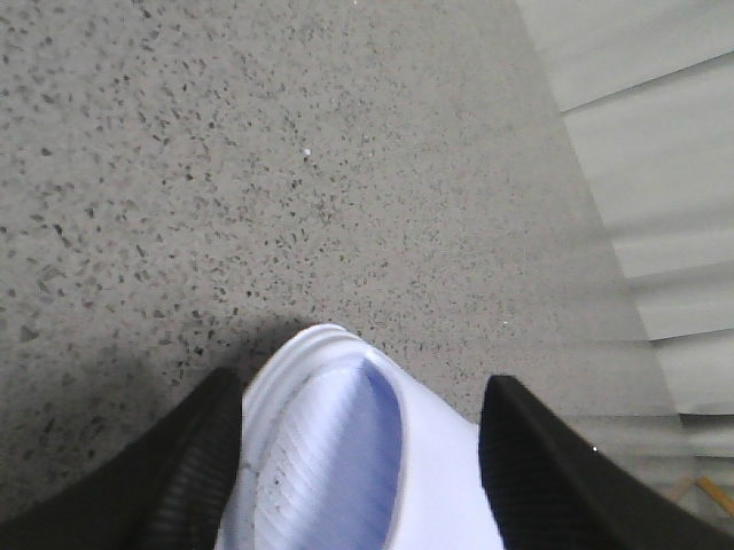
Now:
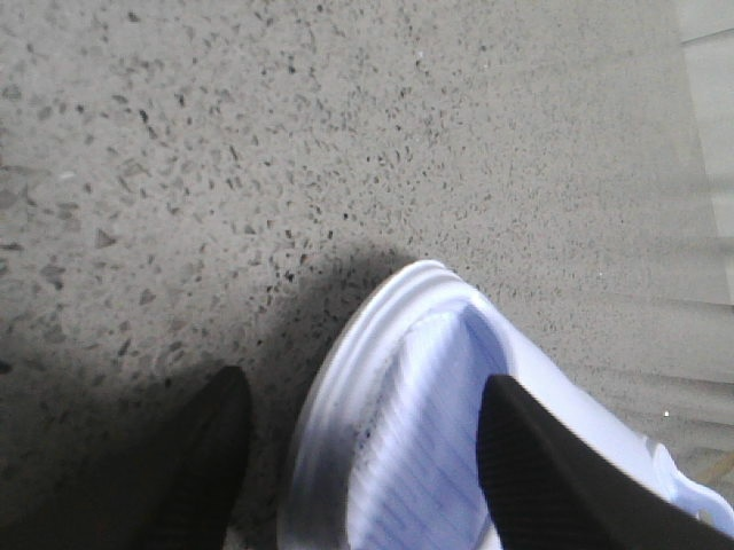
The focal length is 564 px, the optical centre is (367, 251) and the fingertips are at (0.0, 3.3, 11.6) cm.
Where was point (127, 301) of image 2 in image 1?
[50, 385]
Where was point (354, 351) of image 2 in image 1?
[254, 406]
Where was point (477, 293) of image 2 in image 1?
[372, 349]
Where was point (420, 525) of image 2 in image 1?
out of view
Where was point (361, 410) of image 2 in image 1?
[261, 456]
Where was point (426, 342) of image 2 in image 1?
[327, 395]
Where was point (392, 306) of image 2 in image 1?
[288, 365]
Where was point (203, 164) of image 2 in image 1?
[113, 263]
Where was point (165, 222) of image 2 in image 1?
[81, 315]
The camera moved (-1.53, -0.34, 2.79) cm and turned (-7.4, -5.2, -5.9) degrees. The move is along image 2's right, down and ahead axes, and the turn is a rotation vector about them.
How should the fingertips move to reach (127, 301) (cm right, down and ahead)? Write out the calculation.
In image 1: (50, 385)
Lens distortion: small
Corrected for the turn = (50, 385) rotated by (7.4, 5.2, 5.9) degrees = (112, 277)
Shift in y = 277 − 301 = -24 px
Pixels from centre = 277 − 251 = 26 px
Depth = (focal length × move down − pixels from centre × move ahead) ÷ shift = (564 × (-0.34) − 26 × 2.79) ÷ (-24) = (-191.76 − 72.54) ÷ (-24) = -264.3 ÷ (-24) = 11.0 cm
Right of the camera = (x − centre x) × depth ÷ focal length = (127 − 367) × 11.0 ÷ 564 = -4.7 cm
Down from the camera = (y − centre y) × depth ÷ focal length = (301 − 251) × 11.0 ÷ 564 = 1.0 cm
From the fingertips = (right, down, depth) − fingertips = (-4.7, 1.0, 11.0) − (0.0, 3.3, 11.6) = (-4.7, -2.3, -0.6) cm
If I closed now, would that point be between the fingertips? no
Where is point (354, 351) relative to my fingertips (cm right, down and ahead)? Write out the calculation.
In image 1: (254, 406)
Lens distortion: small
Corrected for the turn = (254, 406) rotated by (7.4, 5.2, 5.9) degrees = (298, 319)
Shift in x = 298 − 354 = -56 px
Pixels from centre = 298 − 367 = -69 px
Depth = (focal length × move right − pixels from centre × move ahead) ÷ shift = (564 × (-1.53) − (-69) × 2.79) ÷ (-56) = (-862.92 − (-192.51)) ÷ (-56) = -670.41 ÷ (-56) = 12.0 cm
Right of the camera = (x − centre x) × depth ÷ focal length = (354 − 367) × 12.0 ÷ 564 = -0.3 cm
Down from the camera = (y − centre y) × depth ÷ focal length = (351 − 251) × 12.0 ÷ 564 = 2.1 cm
From the fingertips = (right, down, depth) − fingertips = (-0.3, 2.1, 12.0) − (0.0, 3.3, 11.6) = (-0.3, -1.2, 0.4) cm
If I closed now, would that point be between the fingertips? maybe
